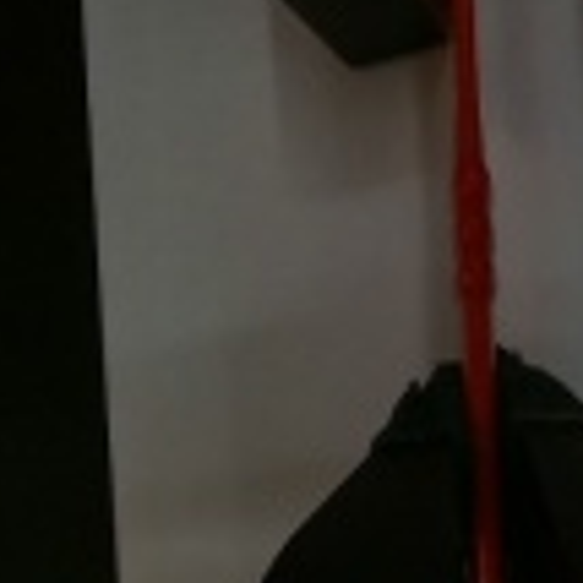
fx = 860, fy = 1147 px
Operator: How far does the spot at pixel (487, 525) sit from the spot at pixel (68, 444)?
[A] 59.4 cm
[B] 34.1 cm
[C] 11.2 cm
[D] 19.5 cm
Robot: [C] 11.2 cm
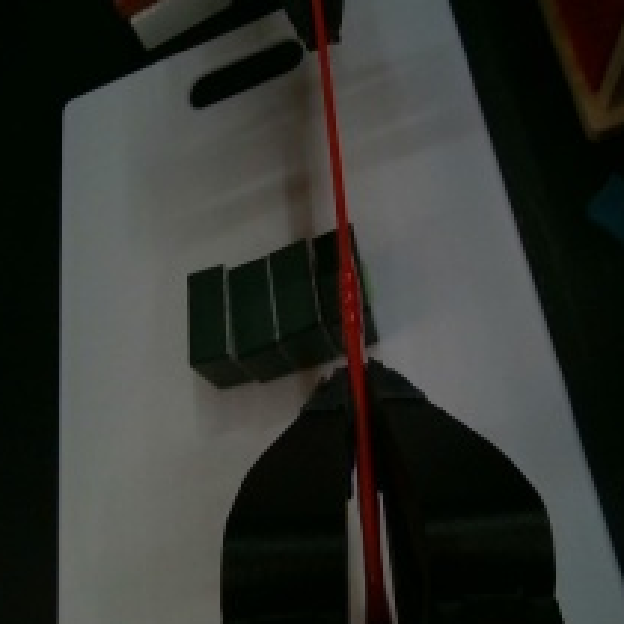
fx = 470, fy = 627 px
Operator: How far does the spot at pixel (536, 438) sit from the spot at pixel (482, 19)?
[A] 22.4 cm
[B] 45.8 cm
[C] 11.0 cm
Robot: [A] 22.4 cm
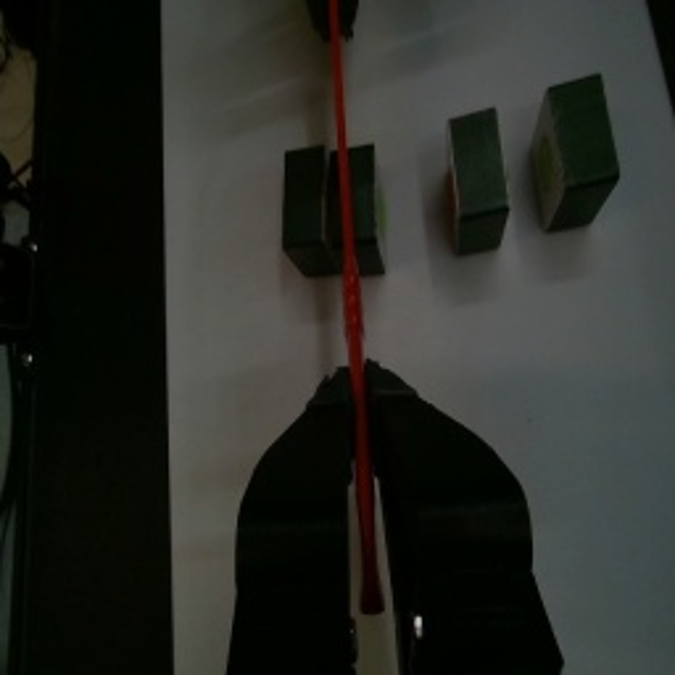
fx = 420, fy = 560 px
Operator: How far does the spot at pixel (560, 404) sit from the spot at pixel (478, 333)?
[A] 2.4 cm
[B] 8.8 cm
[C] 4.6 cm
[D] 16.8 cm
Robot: [C] 4.6 cm
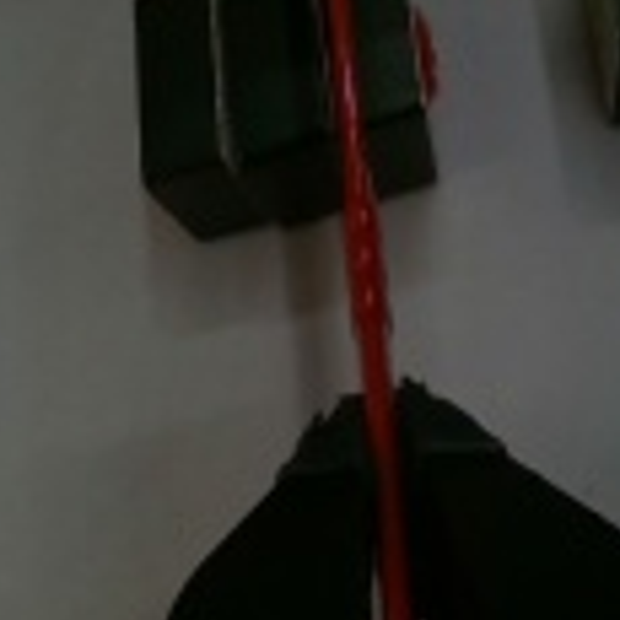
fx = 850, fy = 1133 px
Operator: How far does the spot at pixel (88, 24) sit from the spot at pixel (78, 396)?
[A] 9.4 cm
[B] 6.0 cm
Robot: [A] 9.4 cm
